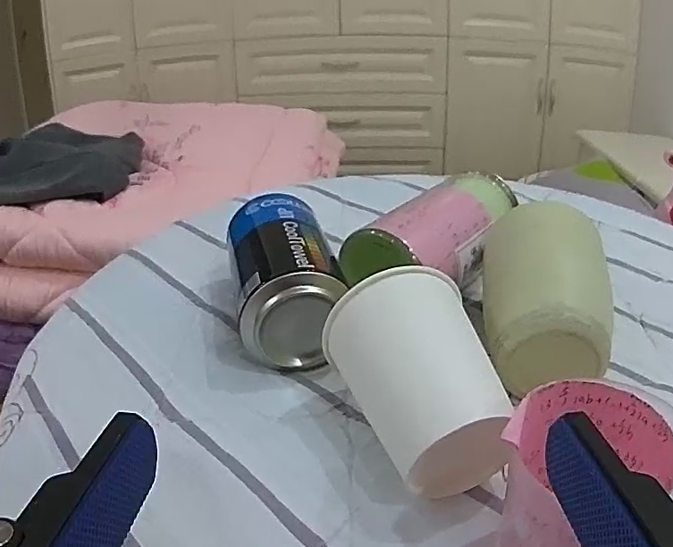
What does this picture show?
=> A gripper's view of a group of containers lying on a striped tablecloth in a bedroom.
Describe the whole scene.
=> Several containers, including a can, a white cup and a pale green jar, lie on a table covered with a striped cloth. Two blue and black gripper fingers reach in from the bottom of the view. Behind the table are pink bedding with a dark cloth on it and a wall of cream cabinets.
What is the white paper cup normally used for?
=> Holding drinks
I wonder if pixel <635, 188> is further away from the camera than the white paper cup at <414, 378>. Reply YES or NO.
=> YES
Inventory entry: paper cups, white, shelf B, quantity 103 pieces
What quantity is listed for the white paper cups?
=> 103 pieces
